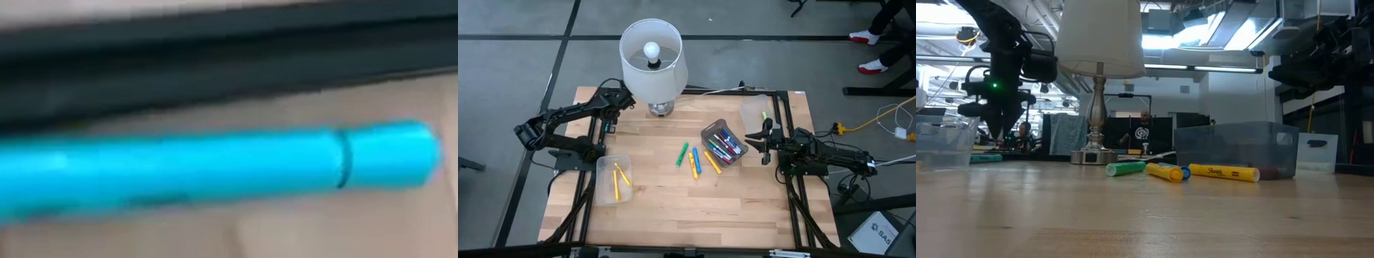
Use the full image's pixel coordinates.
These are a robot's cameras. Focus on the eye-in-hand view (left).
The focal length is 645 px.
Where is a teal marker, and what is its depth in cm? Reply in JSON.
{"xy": [173, 173], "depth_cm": 14.3}
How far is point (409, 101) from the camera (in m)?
0.185
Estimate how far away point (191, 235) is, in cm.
16.1
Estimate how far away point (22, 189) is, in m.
0.131
